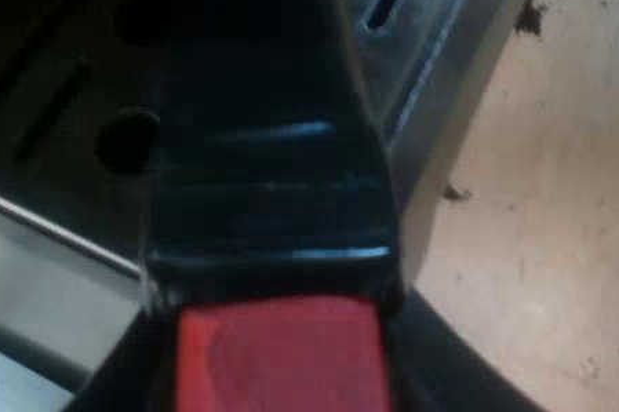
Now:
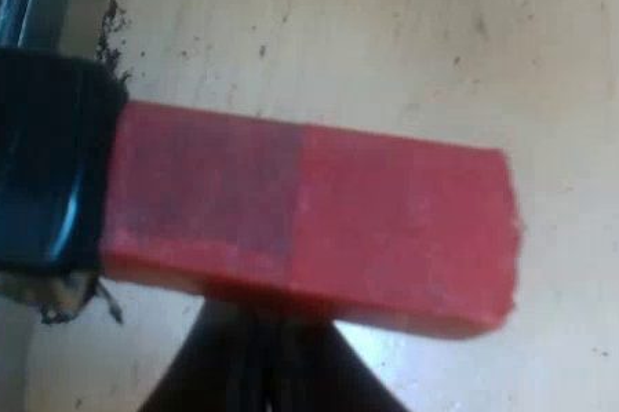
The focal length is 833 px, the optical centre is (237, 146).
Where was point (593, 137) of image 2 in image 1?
out of view
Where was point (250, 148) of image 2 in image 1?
moved
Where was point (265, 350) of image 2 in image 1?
on the gripper
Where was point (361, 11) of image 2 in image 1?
out of view
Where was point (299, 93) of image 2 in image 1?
out of view
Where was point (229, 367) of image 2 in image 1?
on the gripper
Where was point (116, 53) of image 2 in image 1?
out of view
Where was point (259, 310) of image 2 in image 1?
on the gripper
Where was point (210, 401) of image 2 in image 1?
on the gripper
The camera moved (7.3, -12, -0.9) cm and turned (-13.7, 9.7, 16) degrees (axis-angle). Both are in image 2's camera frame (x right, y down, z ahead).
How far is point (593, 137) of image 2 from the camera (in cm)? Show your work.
In image 1: out of view, so can't triangulate
Depth by eye ≈ 30.9 cm
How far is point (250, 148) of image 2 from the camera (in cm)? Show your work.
In image 1: it moved, so can't triangulate
Depth by eye ≈ 9.2 cm
